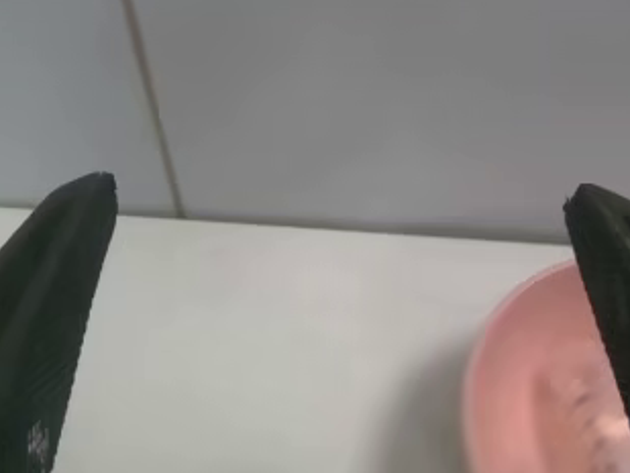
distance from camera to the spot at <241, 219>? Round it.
37 cm, roughly.
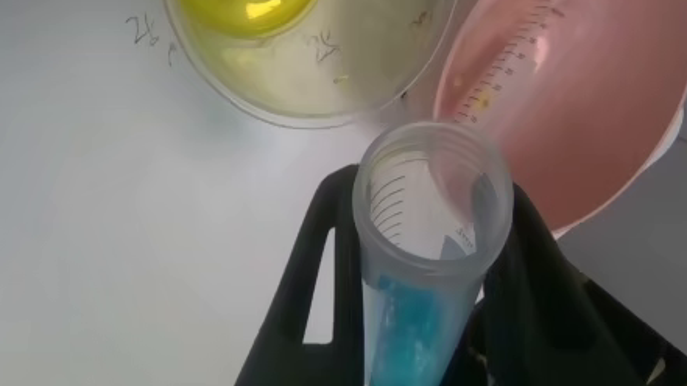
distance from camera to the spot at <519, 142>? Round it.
29 cm, roughly.
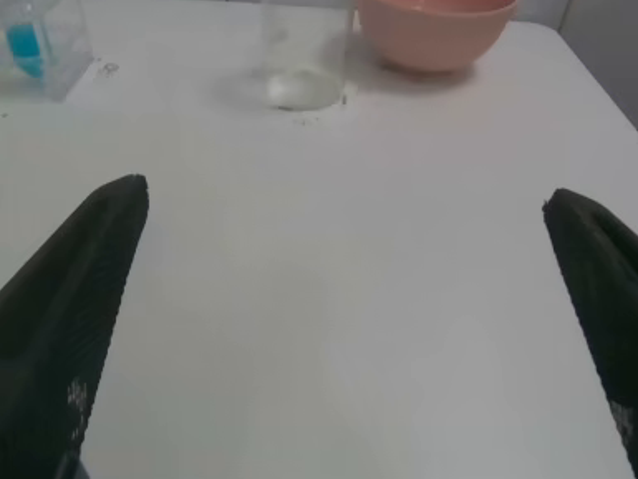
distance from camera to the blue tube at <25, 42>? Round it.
42 cm, roughly.
